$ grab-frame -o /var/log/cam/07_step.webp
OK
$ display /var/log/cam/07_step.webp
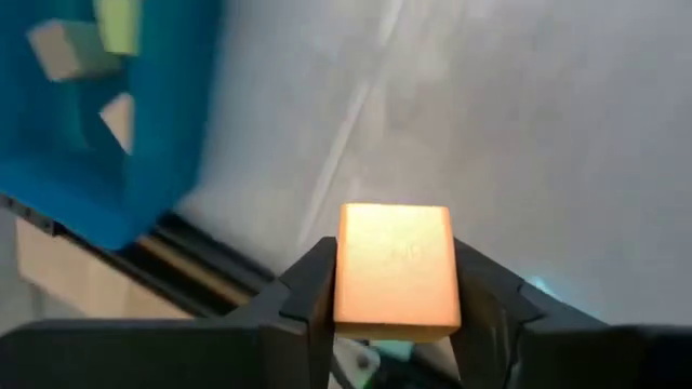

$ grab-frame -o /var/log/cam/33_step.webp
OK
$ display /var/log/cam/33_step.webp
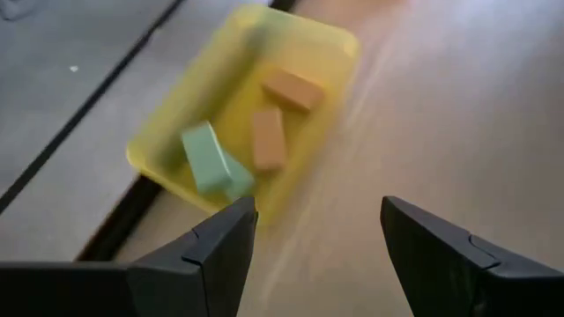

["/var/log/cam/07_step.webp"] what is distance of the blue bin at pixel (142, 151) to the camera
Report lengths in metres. 0.181 m.
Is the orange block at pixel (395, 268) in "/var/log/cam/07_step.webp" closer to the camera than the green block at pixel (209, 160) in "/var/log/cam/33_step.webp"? Yes.
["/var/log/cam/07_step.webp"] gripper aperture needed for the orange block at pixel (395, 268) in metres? 0.028 m.
